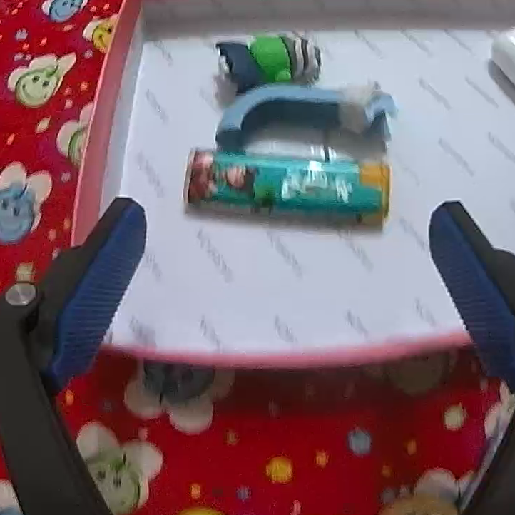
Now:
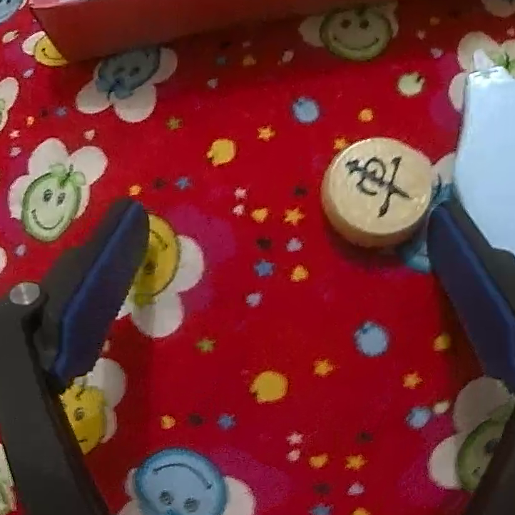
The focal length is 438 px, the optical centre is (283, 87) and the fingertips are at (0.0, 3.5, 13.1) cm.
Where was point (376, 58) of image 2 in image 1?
[432, 392]
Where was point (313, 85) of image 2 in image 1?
[370, 416]
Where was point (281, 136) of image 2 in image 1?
[337, 462]
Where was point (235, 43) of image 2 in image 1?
[298, 375]
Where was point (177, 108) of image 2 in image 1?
[235, 424]
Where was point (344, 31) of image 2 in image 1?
[405, 365]
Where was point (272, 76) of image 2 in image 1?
[331, 406]
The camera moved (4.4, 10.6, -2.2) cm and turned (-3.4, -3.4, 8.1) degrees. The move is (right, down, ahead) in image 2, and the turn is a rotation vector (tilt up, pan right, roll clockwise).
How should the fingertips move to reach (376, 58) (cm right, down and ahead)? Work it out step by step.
Same point in image 1: (432, 392)
Lens distortion: too large to triangulate
Estimated depth ≈ 15.0 cm
Right of the camera = (x − centre x) × depth ÷ focal length = (376 − 283) × 15.0 ÷ 438 = 3.2 cm
Down from the camera = (y − centre y) × depth ÷ focal length = (58 − 87) × 15.0 ÷ 438 = -1.0 cm
From the fingertips = (right, down, depth) − fingertips = (3.2, -1.0, 15.0) − (0.0, 3.5, 13.1) = (3.2, -4.5, 1.9) cm
If I closed now, would that point be between the fingertips? no
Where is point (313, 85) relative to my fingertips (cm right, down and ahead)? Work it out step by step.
Same point in image 1: (370, 416)
Lens distortion: too large to triangulate
Estimated depth ≈ 14.7 cm
Right of the camera = (x − centre x) × depth ÷ focal length = (313 − 283) × 14.7 ÷ 438 = 1.0 cm
Down from the camera = (y − centre y) × depth ÷ focal length = (85 − 87) × 14.7 ÷ 438 = -0.1 cm
From the fingertips = (right, down, depth) − fingertips = (1.0, -0.1, 14.7) − (0.0, 3.5, 13.1) = (1.0, -3.6, 1.6) cm
If I closed now, would that point be between the fingertips? no
